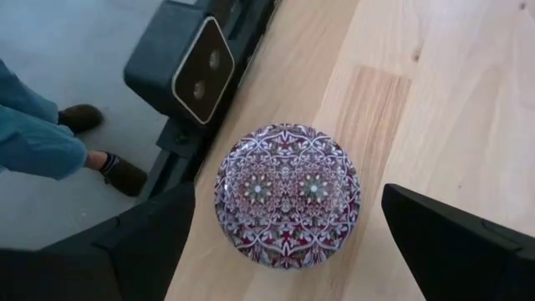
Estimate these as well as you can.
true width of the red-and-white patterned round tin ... 2.4 inches
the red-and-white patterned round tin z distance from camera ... 4.3 inches
